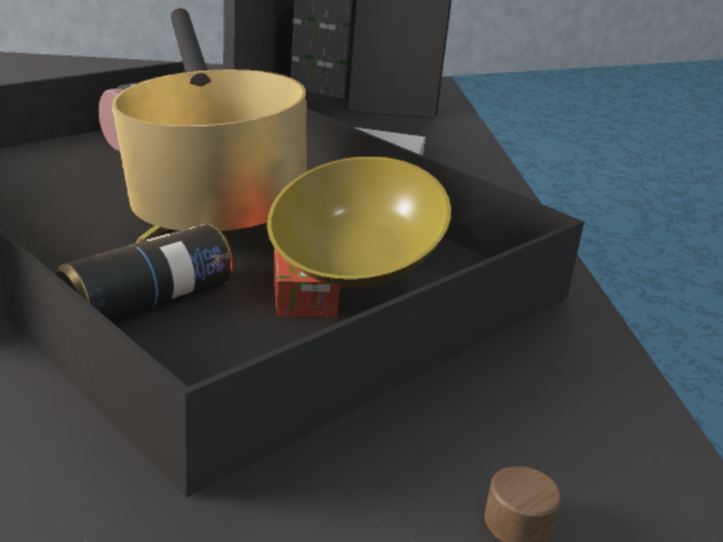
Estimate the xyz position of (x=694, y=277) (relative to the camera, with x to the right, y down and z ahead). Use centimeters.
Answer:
(87.9, 1.7, 220.6)

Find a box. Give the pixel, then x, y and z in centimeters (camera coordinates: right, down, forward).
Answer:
(324, 35), at (-5.3, -33.7, 117.5)

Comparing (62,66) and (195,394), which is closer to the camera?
(195,394)

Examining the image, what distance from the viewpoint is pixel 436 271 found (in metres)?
0.761

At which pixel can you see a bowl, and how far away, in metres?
(360, 220), 0.704 metres

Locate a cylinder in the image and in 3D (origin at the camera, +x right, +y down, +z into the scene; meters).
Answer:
(522, 507), at (0.089, 0.132, 0.466)

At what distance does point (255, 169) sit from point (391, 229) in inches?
4.88

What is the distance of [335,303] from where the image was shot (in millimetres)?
667

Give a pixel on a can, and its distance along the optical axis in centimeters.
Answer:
(151, 272), 62.9 centimeters

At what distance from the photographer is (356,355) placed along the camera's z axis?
1.808 feet

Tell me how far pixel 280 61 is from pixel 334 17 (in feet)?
0.605

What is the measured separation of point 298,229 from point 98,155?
375mm

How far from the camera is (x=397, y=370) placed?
0.594 m

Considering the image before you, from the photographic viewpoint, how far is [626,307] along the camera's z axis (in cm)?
203.1

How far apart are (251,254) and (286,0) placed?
65.2 cm

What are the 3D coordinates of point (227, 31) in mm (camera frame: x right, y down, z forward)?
(-166, -297, 1016)

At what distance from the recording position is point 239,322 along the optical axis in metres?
0.655

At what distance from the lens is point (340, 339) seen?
0.532 m

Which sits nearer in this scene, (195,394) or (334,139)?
(195,394)

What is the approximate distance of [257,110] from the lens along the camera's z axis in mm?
814
